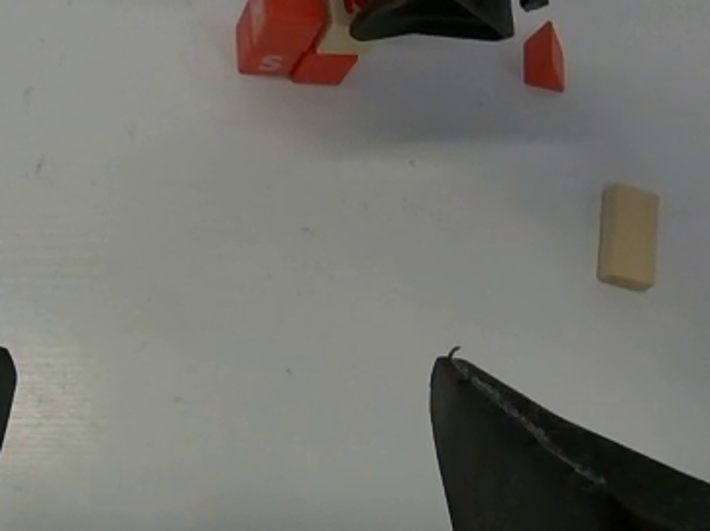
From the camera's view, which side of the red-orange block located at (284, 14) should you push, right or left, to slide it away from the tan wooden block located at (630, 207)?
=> right
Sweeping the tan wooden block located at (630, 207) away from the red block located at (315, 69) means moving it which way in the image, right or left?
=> right
